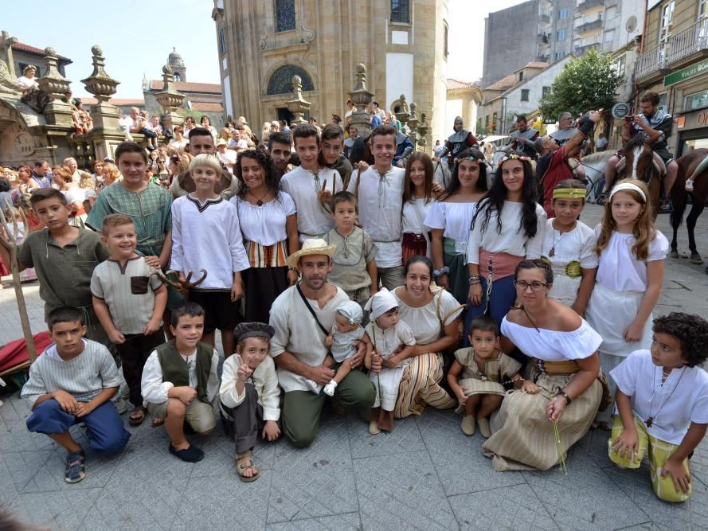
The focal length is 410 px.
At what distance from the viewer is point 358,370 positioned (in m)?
3.17

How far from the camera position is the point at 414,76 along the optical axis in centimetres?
2267

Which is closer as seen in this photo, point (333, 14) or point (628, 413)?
point (628, 413)

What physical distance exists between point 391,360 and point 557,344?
1160 millimetres

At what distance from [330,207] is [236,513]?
94.5 inches

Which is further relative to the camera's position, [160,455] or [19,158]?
[19,158]

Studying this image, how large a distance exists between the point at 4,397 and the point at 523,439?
13.8ft

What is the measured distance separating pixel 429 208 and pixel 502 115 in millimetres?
49099

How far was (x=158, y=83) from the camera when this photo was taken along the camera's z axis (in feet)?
196

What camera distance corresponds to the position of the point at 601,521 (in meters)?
2.11

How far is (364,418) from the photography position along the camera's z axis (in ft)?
10.3

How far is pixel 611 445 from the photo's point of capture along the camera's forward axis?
2422 millimetres

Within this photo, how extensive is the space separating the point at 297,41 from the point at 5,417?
77.7ft

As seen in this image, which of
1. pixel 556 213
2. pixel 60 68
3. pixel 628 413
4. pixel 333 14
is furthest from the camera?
pixel 60 68

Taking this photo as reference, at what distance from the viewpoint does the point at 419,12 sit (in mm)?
22159

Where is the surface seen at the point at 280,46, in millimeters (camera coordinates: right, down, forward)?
(-4089, -12327, 23213)

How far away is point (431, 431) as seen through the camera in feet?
9.71

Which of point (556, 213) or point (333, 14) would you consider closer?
point (556, 213)

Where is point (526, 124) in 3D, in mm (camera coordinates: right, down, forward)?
(3244, -2650, 7599)

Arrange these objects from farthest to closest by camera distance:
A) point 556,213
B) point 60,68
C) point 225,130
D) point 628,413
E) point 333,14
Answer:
point 60,68 → point 333,14 → point 225,130 → point 556,213 → point 628,413

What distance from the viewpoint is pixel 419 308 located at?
3192mm

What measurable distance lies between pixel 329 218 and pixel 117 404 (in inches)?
94.3

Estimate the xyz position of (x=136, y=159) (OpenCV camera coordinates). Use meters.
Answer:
(-1.70, -0.83, 3.27)
